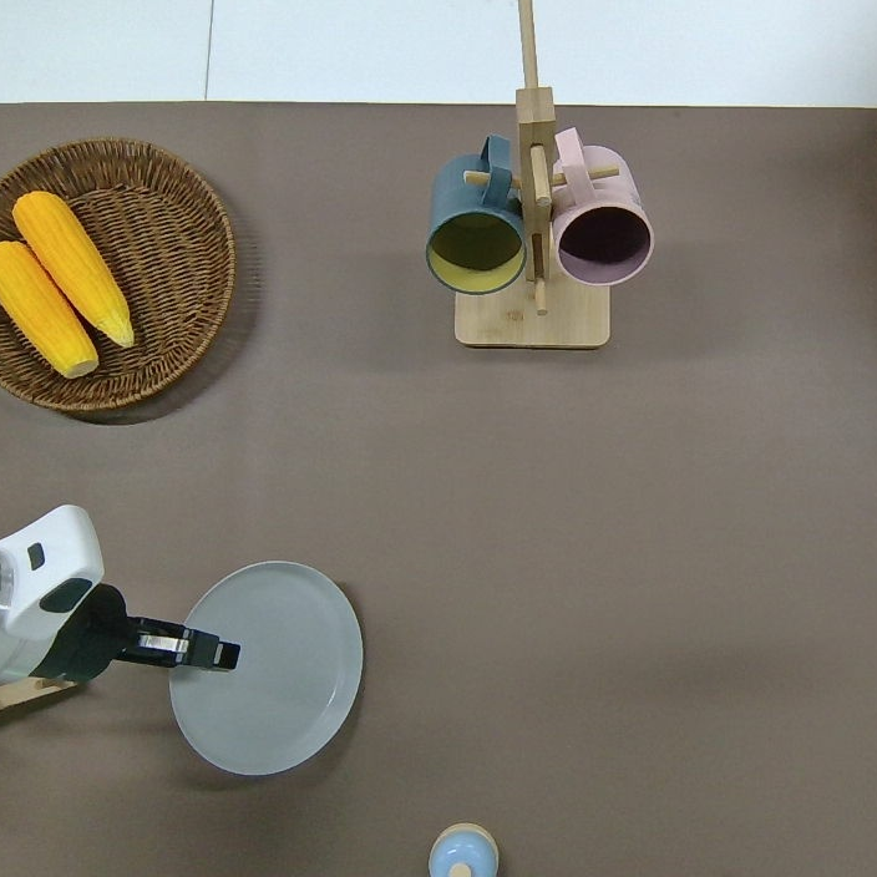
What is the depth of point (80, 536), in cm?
59.0
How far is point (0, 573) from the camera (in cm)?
57.0
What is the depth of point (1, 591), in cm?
56.5
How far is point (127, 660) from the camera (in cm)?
66.7
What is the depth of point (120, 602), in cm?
65.1
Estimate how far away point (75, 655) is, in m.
0.615
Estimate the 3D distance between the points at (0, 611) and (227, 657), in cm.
20.9
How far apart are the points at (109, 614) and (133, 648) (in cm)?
3.3
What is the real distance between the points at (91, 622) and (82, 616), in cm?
0.8
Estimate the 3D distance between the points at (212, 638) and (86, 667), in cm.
9.5
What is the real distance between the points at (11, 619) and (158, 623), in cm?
13.2
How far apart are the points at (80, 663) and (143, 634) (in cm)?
4.8
